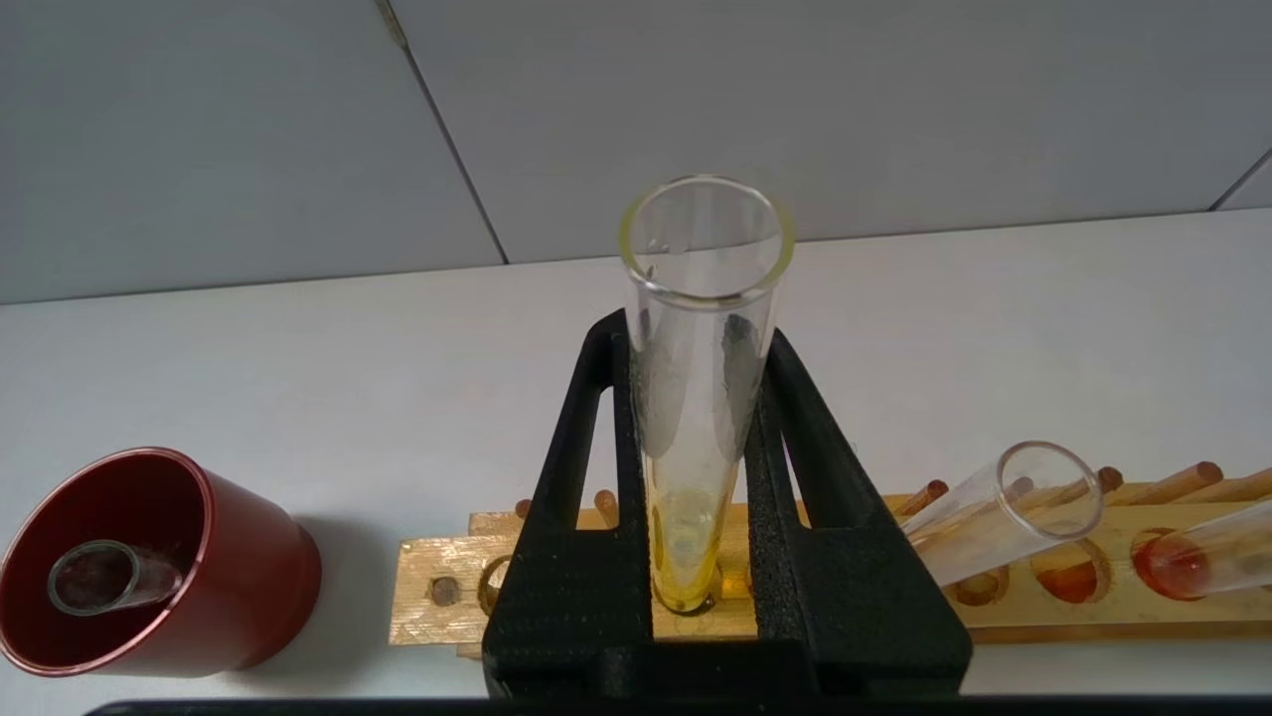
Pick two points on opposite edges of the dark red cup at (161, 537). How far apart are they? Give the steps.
Actual size: about 8.6 cm
Opposite edges: (161, 447), (161, 676)
Size in the image = 676 - 447 = 229 px
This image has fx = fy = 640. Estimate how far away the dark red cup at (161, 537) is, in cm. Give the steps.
Depth = focal length * actual size / size in the image = 640 * 8.6 / 229 = 24.0 cm
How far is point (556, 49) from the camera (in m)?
0.260
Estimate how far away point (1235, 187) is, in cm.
33.4
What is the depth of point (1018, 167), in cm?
32.2
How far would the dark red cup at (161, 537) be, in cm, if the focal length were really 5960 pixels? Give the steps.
Depth = focal length * actual size / size in the image = 5960 * 8.6 / 229 = 223.8 cm
